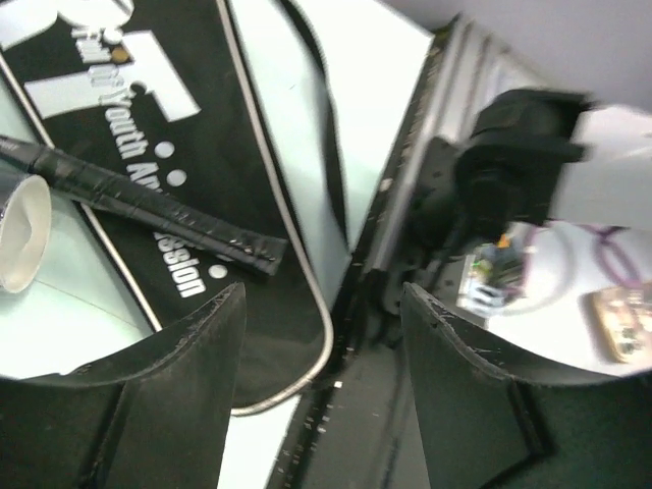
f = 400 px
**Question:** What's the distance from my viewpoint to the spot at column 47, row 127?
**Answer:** 26.9 centimeters

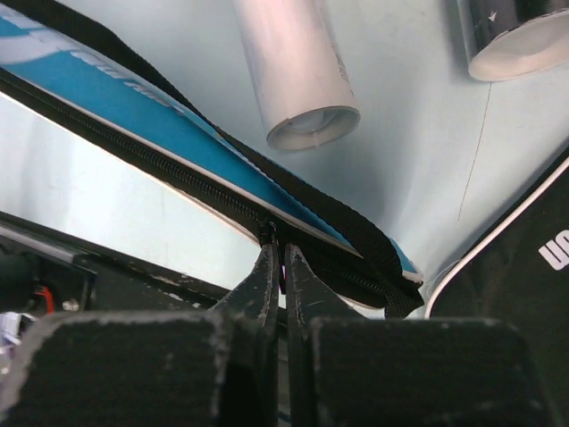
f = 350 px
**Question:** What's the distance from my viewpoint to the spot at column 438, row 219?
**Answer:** 23.6 centimeters

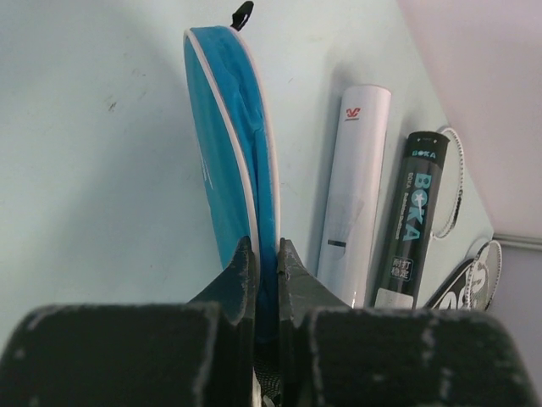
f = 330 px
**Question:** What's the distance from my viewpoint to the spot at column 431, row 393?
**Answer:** 2.9 centimeters

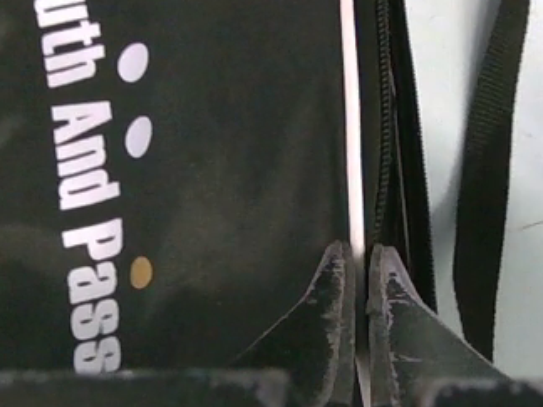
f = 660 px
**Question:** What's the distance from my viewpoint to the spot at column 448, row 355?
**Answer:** 8.3 centimeters

